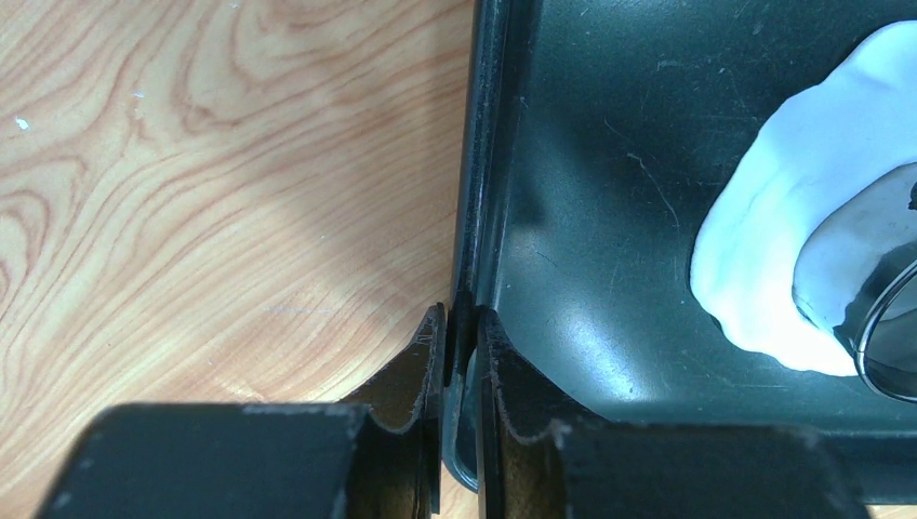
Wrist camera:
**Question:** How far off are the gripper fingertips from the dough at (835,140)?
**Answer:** 11.9 cm

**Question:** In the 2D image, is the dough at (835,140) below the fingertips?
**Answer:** No

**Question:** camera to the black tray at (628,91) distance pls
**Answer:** 12.4 cm

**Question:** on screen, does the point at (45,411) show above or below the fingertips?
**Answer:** Below

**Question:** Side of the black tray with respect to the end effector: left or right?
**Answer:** Right

